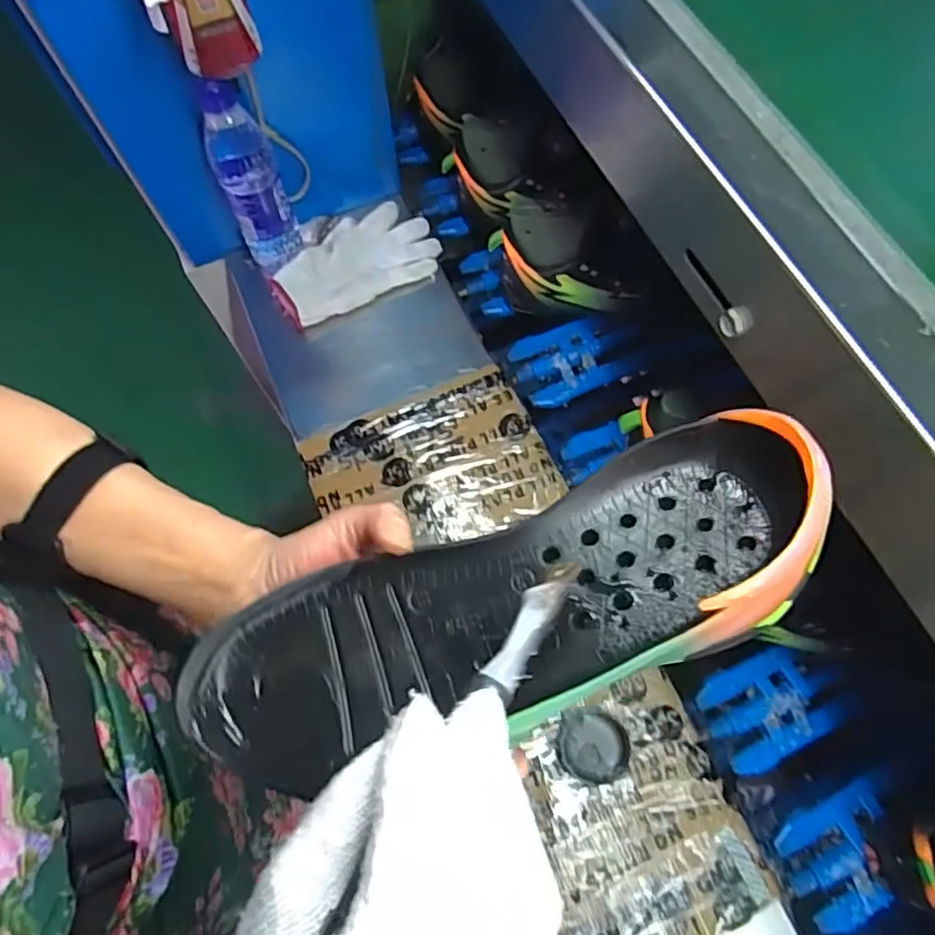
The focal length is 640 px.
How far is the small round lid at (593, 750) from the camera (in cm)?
57.2
